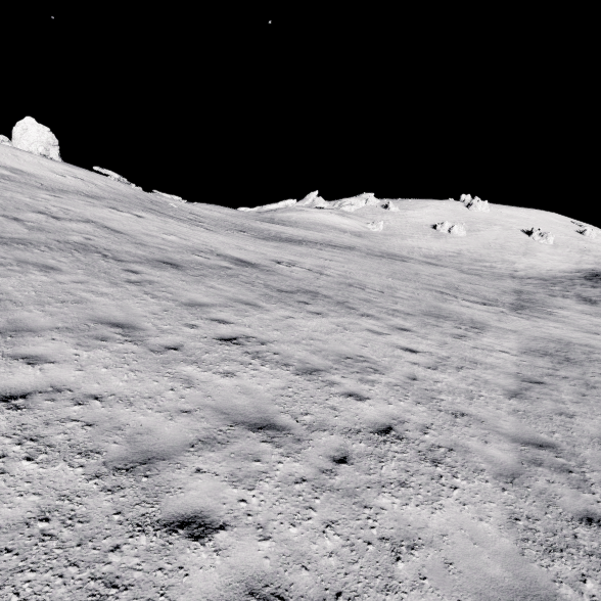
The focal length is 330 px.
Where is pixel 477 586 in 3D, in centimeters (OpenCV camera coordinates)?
(197, 317, 348)

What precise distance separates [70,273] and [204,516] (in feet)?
28.4

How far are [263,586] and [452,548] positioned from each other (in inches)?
93.9

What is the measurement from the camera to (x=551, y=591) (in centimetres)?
358

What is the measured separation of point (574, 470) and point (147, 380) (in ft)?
26.4

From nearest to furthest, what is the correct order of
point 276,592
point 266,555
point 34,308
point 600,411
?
point 276,592, point 266,555, point 34,308, point 600,411

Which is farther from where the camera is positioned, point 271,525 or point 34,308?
point 34,308

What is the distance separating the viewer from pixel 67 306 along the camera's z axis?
25.1ft

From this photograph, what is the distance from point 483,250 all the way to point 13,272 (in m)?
78.9

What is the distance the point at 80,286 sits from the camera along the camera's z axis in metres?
8.84

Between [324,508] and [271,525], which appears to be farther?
[324,508]

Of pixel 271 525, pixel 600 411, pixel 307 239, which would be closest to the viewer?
pixel 271 525

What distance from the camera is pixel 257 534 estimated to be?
11.6 feet

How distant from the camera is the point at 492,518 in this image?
446 cm

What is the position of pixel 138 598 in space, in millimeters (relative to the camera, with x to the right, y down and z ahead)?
(-1384, 2555, 2764)

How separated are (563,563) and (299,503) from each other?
342cm

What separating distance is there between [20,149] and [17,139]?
0.84m

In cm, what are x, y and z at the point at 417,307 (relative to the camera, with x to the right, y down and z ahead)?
(579, 35, 1599)

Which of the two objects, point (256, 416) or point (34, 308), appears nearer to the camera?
point (256, 416)

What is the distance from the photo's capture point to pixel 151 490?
3.78 meters

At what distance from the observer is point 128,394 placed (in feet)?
17.4

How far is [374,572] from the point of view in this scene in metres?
3.39

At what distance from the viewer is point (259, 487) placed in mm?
4137
